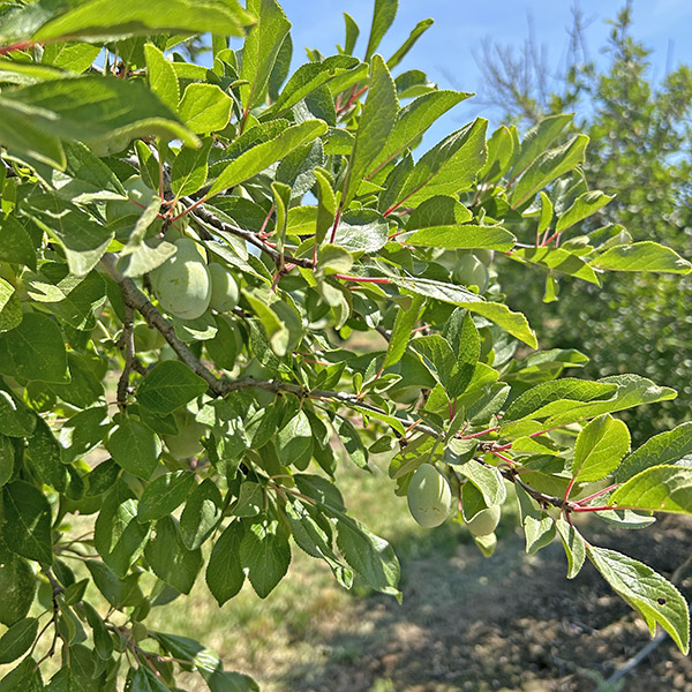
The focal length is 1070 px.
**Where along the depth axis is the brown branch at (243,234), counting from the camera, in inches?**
Roughly 19.7 inches from the viewpoint.

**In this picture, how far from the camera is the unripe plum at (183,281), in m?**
The unripe plum at (183,281) sits about 0.463 meters away.

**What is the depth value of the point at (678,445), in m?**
0.505 meters from the camera.

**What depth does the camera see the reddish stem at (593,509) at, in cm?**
About 50.2 centimeters from the camera.

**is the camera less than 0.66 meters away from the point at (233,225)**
yep

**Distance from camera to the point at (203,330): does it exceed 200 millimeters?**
yep

